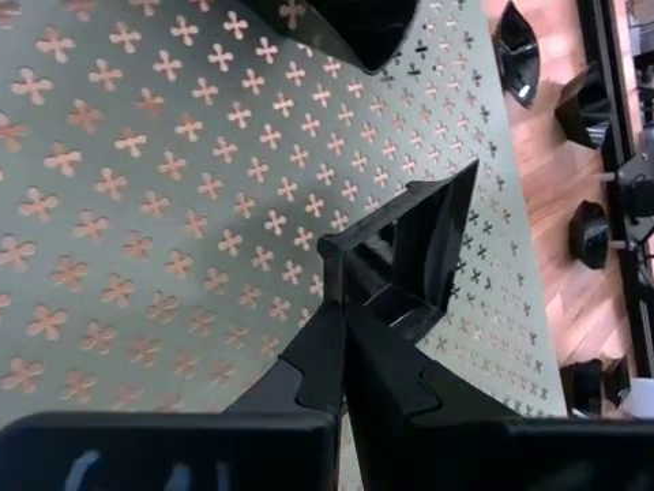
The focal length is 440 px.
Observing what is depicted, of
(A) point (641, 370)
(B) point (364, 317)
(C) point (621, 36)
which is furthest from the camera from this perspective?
(A) point (641, 370)

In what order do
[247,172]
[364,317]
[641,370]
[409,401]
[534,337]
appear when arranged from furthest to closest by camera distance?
[641,370]
[534,337]
[247,172]
[364,317]
[409,401]

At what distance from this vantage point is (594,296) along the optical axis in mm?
650

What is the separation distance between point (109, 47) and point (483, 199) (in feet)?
0.510

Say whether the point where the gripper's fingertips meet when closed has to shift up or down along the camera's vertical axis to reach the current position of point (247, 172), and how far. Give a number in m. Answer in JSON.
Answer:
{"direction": "up", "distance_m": 0.040}

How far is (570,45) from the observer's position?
60.5 cm

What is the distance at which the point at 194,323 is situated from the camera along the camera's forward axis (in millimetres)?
112

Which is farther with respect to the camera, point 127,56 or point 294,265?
point 294,265

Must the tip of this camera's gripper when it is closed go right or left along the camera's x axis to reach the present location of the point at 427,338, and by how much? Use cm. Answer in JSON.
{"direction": "right", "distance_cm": 3.3}

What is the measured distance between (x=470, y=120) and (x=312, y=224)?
9.7cm

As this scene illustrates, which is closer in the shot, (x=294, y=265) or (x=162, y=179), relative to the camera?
(x=162, y=179)

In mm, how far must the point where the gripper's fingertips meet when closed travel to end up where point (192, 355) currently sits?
41

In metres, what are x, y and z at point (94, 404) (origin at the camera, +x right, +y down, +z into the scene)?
(-0.052, 0.036, 0.097)

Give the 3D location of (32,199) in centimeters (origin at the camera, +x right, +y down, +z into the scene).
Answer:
(-6.2, -1.0, 9.0)

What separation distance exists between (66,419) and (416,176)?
0.150 m

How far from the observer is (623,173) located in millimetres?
662

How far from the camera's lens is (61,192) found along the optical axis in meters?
0.093

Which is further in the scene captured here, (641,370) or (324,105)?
(641,370)

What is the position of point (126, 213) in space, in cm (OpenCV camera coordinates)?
(-4.7, -0.8, 10.2)

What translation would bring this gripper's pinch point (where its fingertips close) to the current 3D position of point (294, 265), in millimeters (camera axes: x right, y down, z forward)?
(-15, -14, 23)

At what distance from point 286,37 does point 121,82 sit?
5.3cm

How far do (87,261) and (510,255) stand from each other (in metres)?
0.180

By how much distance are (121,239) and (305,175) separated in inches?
2.26

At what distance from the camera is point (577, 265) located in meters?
0.614

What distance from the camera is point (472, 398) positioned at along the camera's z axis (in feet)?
0.208

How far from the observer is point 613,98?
0.671m

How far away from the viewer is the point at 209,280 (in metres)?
0.115
